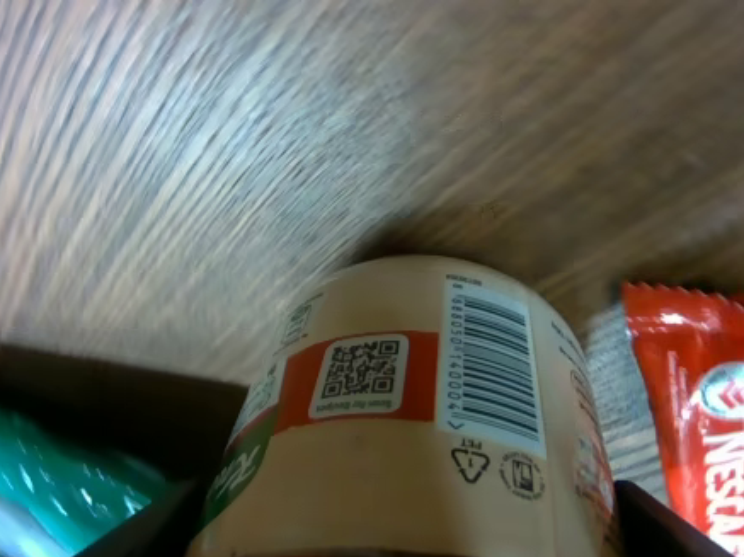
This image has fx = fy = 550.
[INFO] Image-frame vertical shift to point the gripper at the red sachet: Up.
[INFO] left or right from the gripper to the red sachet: Right.
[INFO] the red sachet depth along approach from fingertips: 0.013 m.
